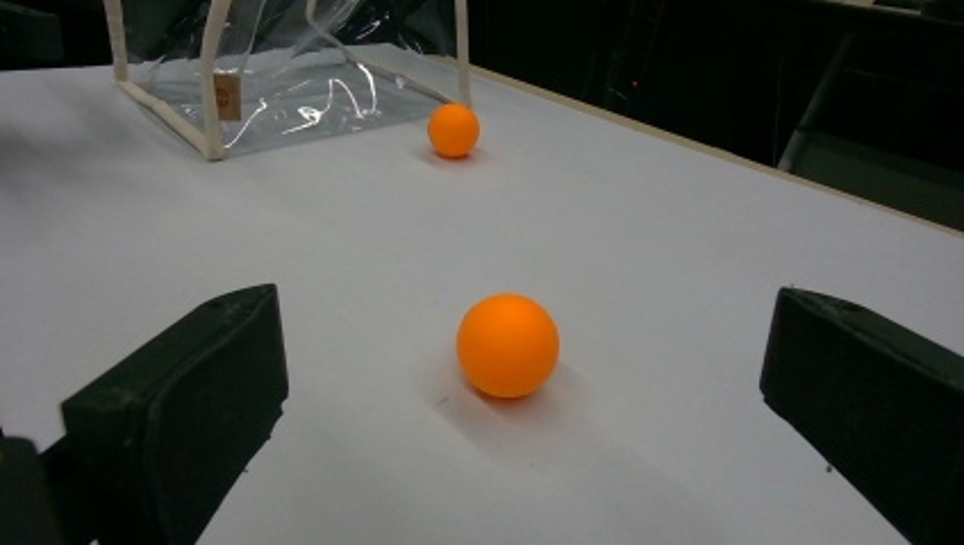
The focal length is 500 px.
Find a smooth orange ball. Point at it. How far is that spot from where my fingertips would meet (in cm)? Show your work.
Where the fingertips would meet: pixel (520, 300), depth ≈ 11.2 cm
Smooth orange ball: pixel (508, 344), depth ≈ 17.8 cm
Forward = object depth - fingertip depth = 17.8 - 11.2 = 6.6 cm
Right of the fingertips ≈ 0.1 cm
Down from the fingertips ≈ 1.9 cm
Distance = sqrt(forward^2 + right^2 + down^2) = sqrt(6.6^2 + 0.1^2 + 1.9^2) = 6.9 cm
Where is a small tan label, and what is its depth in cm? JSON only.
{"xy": [226, 80], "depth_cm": 34.0}
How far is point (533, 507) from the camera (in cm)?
16.3
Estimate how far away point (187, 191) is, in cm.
30.8
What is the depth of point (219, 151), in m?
0.344
